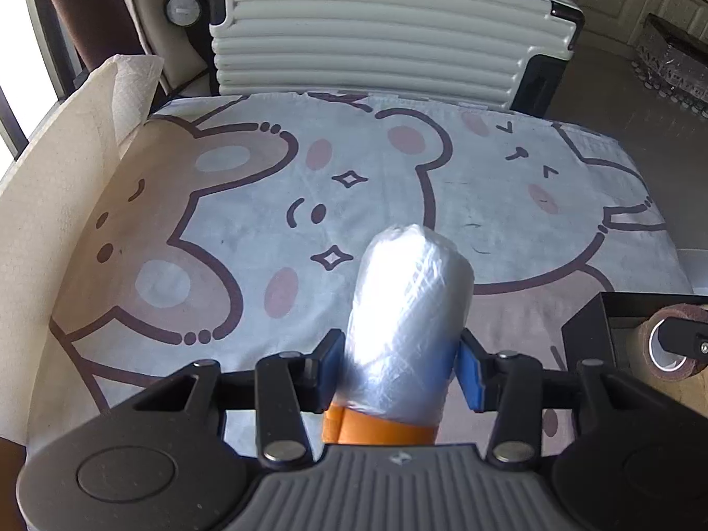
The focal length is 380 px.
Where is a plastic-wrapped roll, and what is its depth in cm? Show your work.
Pixel: (408, 320)
Opposite edges: (347, 328), (457, 355)
Apparent size = √((457 - 347)² + (355 - 328)²) = 113 px
Real size ≈ 3.7 cm
Distance = focal length · real size / apparent size = 380 · 3.7 / 113 = 12.4 cm
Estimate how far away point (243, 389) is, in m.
0.083
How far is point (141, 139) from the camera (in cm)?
38.9
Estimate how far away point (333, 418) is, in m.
0.110
